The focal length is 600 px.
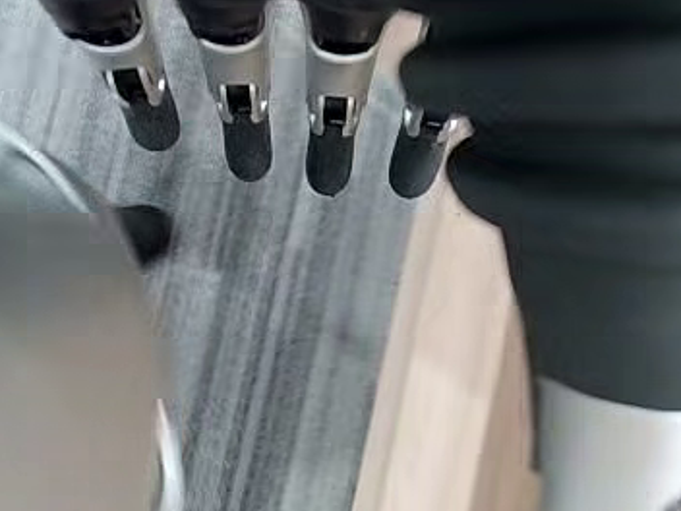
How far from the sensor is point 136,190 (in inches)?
23.74

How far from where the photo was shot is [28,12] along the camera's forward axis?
0.591 m

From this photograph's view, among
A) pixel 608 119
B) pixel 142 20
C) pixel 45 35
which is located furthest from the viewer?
pixel 45 35

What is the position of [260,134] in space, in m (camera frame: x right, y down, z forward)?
(-0.024, -0.035, 0.180)

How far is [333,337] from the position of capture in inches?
25.89

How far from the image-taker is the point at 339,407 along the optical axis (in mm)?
650

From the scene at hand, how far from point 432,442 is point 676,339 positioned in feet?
1.950

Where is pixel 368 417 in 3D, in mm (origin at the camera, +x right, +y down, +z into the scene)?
(31, 180, 660)

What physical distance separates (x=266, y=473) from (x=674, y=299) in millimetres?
607

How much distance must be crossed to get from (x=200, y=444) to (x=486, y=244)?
0.369 meters

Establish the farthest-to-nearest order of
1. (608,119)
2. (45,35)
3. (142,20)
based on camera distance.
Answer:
(45,35)
(142,20)
(608,119)

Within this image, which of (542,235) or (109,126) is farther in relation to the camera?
(109,126)

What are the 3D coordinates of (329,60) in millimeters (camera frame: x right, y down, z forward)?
(-3, -43, 142)

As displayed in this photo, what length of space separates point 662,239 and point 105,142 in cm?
61.2

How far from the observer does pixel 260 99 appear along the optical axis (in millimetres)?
168

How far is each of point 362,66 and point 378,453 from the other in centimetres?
54.0

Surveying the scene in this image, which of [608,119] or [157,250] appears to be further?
[157,250]

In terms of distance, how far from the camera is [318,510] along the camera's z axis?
626 mm

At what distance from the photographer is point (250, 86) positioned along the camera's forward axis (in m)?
0.161

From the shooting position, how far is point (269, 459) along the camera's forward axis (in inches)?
24.19

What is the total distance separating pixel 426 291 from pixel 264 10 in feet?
1.705

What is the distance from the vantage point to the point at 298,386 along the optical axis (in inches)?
25.06

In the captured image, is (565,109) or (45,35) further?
(45,35)
